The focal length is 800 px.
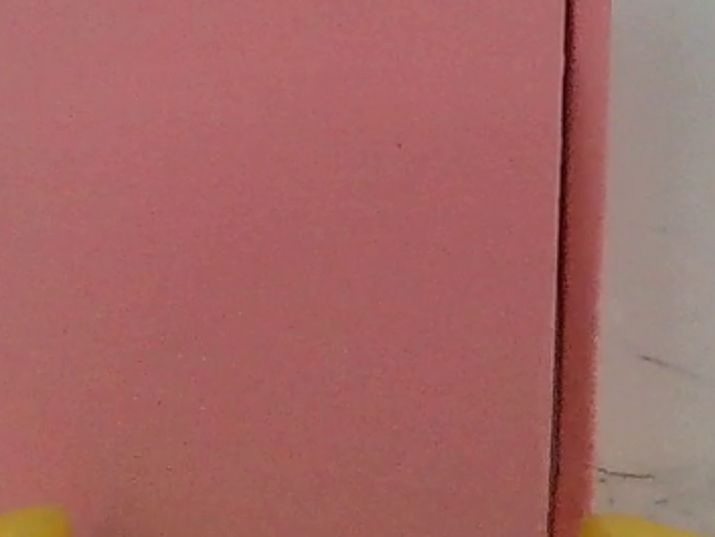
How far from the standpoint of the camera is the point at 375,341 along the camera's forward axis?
0.405ft

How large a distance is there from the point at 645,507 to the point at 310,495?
53 mm

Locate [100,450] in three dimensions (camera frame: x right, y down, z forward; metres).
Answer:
(-0.039, 0.028, 0.121)

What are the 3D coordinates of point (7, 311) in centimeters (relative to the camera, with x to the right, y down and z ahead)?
(-5.6, 0.7, 12.4)

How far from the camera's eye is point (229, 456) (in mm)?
121

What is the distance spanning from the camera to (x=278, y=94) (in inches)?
5.11

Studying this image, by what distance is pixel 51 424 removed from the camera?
121 millimetres

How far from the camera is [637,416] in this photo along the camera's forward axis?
0.129m

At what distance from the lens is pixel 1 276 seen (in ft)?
0.410

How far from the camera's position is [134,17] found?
0.135 m

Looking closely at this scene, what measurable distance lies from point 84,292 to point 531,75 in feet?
0.259

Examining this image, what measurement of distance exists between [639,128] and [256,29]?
6.5 centimetres

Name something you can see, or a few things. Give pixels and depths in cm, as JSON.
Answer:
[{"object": "box", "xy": [118, 260], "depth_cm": 12.6}]

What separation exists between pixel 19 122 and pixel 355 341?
2.66 inches

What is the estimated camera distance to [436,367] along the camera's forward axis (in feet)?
0.405
